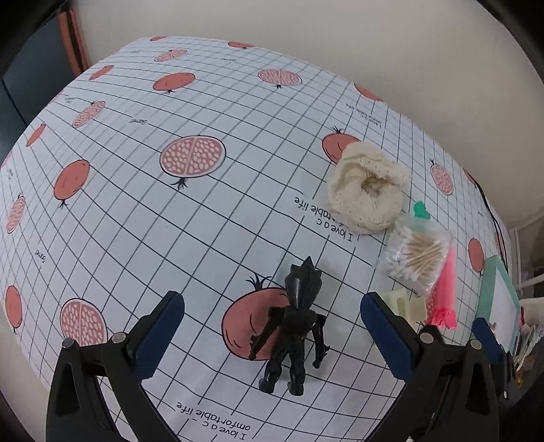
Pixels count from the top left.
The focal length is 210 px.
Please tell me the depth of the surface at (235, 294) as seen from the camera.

About 16.0 centimeters.

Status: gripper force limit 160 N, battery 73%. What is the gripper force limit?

The gripper force limit is 160 N.

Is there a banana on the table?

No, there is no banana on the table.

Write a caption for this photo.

A black toy figure stands out on a white tablecloth with a grid and red fruit, with small items nearby.

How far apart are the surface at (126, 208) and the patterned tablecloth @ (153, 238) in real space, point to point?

About 4.6 centimeters.

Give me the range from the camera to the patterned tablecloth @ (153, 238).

About 16.3 centimeters.

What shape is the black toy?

It is shaped like a figure with a head, arms and legs.

